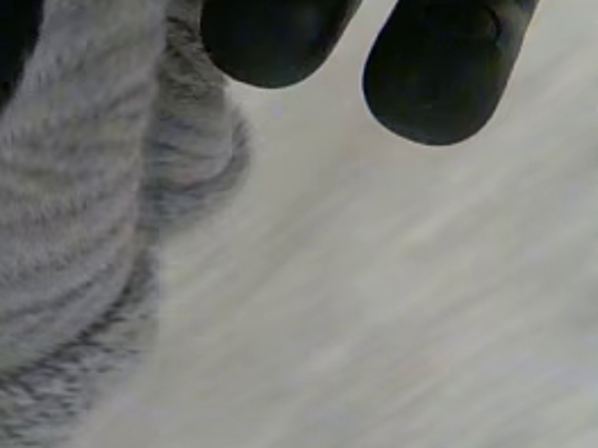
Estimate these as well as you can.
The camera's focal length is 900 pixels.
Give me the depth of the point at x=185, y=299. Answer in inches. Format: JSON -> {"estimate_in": 23.9}
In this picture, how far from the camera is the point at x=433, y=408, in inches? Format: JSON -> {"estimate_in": 21.8}
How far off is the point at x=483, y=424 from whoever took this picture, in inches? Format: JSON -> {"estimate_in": 21.5}
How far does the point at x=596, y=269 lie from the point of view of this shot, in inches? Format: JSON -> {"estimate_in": 21.7}
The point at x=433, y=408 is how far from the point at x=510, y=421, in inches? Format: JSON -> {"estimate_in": 1.7}
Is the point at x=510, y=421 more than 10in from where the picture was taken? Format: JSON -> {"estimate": true}
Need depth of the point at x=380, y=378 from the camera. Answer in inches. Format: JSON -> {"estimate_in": 22.2}
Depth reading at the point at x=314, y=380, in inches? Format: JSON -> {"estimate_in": 22.6}
